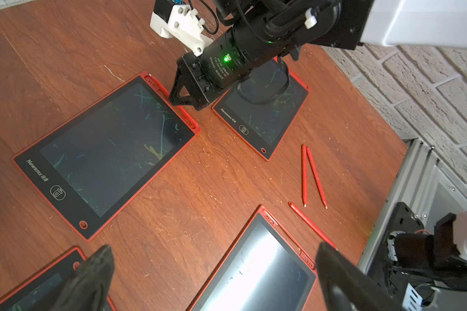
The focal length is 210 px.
the tablet at (89, 166) L/R of the jaws: Left
finger-to-red stylus at (304, 148) gap: 37 centimetres
